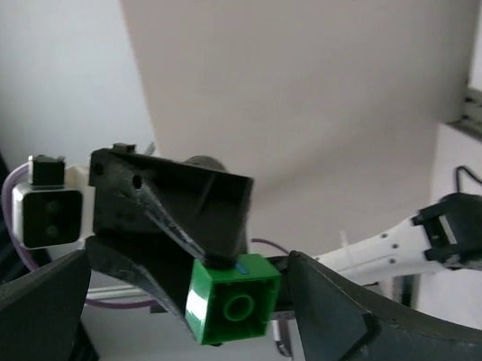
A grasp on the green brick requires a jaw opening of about 4 cm.
